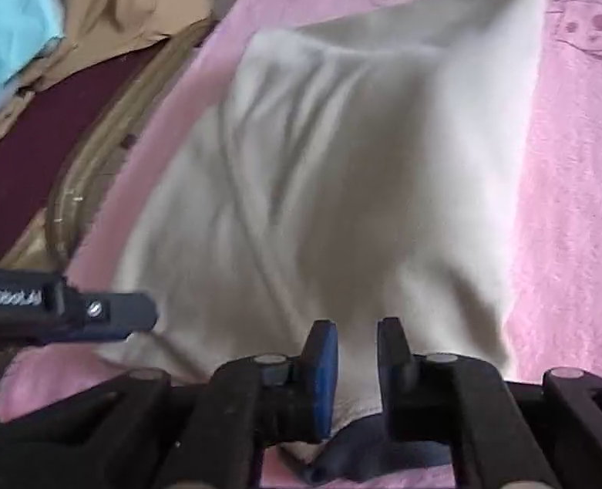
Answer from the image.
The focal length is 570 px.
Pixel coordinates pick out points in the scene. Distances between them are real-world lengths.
Between point x=480, y=72 and point x=20, y=316, what's the distance? Reply in plain English.
Answer:
Roughly 21.6 centimetres in a straight line.
Distance from point x=318, y=295 to point x=26, y=23? Reply in plain English.
Answer:
Approximately 34.4 centimetres.
What's the straight distance from point x=471, y=417 over to point x=397, y=403? Reply in plain English.
Answer:
About 2.2 centimetres.
Depth estimate for point x=283, y=153, please. Reply in plain English.
Answer:
27.6 centimetres, roughly.
Tell me the distance between the camera and point x=471, y=417. Reply in plain English.
Answer:
Close to 7.6 centimetres.
Which would the camera see as farther away: point x=397, y=403 or point x=20, y=316? Reply in plain English.
Answer:
Point x=20, y=316 is farther.
What distance separates point x=318, y=295 from the camera? Reply in plain English.
Answer:
The camera is 22.8 centimetres from point x=318, y=295.
